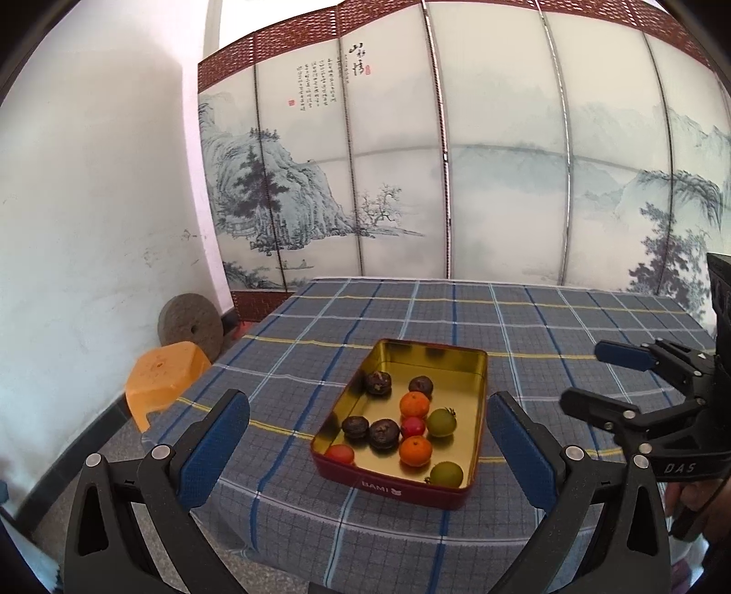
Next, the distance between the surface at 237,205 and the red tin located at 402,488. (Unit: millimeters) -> 1672 millimeters
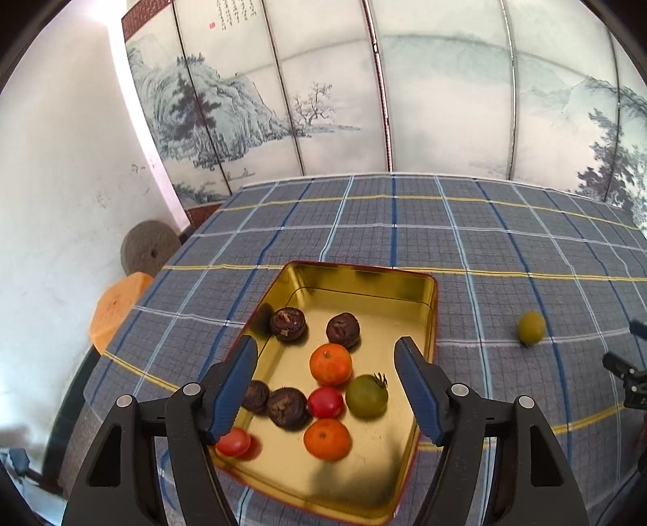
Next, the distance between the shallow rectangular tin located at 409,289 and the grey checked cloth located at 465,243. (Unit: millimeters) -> 158 millimeters
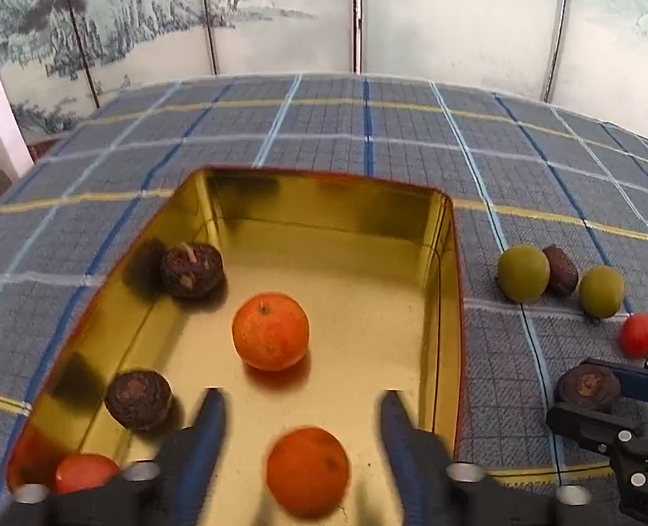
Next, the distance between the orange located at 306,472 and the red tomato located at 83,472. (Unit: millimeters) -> 99 millimeters
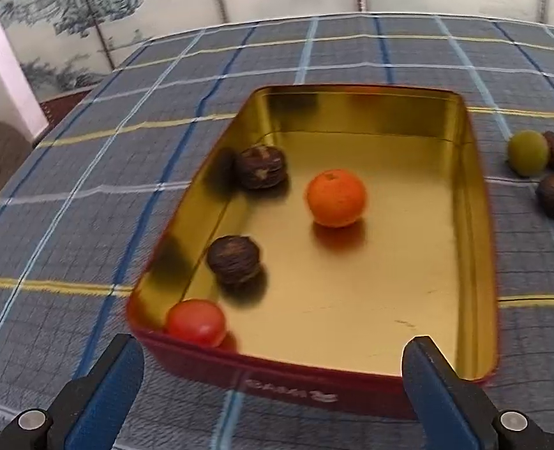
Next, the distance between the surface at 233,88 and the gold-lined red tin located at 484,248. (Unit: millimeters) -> 352 millimeters
